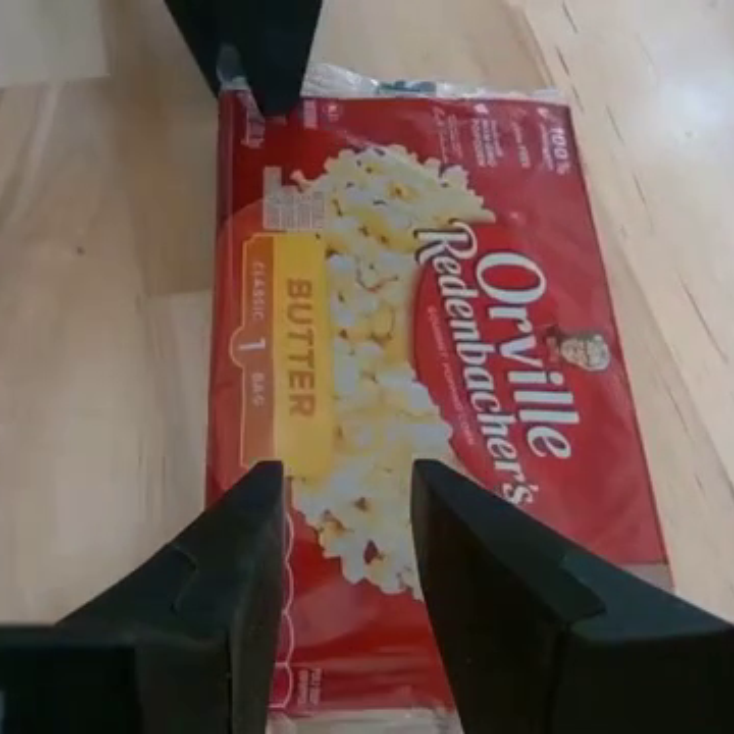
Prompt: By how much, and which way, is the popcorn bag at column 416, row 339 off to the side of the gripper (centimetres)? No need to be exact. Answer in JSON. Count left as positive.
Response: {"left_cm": -2}

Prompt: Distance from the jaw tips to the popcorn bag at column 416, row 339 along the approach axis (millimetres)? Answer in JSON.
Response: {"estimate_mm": 49}

